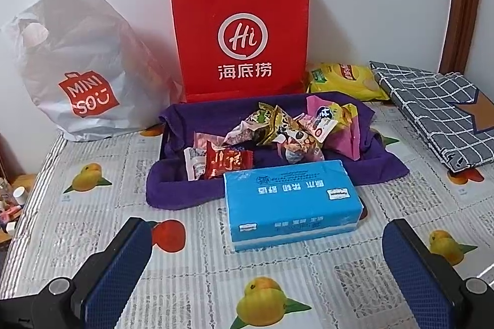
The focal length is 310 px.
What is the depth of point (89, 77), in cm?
44.2
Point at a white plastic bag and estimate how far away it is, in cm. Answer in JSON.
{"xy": [86, 69], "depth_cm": 42.6}
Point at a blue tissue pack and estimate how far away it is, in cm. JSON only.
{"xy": [276, 206], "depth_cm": 34.0}
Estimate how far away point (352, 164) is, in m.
0.43
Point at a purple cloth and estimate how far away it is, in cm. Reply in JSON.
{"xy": [170, 190], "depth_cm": 39.3}
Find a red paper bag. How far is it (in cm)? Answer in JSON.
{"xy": [240, 17], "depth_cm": 48.5}
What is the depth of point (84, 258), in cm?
32.8
